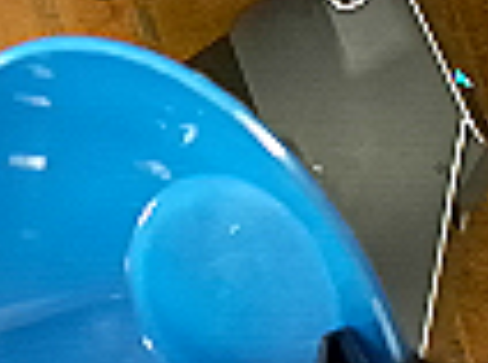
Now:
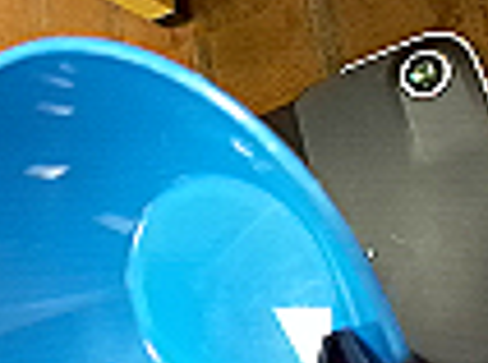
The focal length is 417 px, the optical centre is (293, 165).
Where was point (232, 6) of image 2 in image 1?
out of view
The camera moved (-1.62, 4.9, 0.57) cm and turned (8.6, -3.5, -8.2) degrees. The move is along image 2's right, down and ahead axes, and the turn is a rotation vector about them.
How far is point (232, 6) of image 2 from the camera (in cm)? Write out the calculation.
Same point in image 1: out of view, so can't triangulate
Depth: about 94.1 cm
